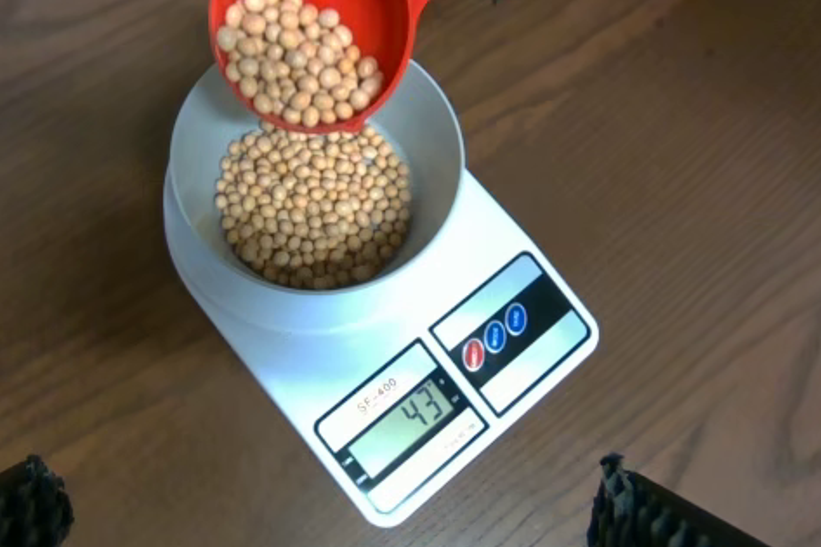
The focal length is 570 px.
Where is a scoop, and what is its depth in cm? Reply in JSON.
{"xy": [377, 35], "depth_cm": 17.7}
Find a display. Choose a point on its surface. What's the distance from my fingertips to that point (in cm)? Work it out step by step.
Where the fingertips would meet: pixel (328, 502), depth ≈ 9.5 cm
Display: pixel (424, 408), depth ≈ 27.1 cm
Ahead = object depth − fingertip depth = 27.1 − 9.5 = 17.6 cm
Right of the fingertips ≈ 4.4 cm
Down from the fingertips ≈ 1.7 cm
Straight-line distance = √(ahead² + right² + down²) = √(17.6² + 4.4² + 1.7²) = 18.2 cm
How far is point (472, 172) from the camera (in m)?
0.321
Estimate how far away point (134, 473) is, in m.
0.276
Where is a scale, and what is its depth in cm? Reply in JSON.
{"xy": [401, 363], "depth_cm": 27.3}
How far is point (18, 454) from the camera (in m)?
0.276
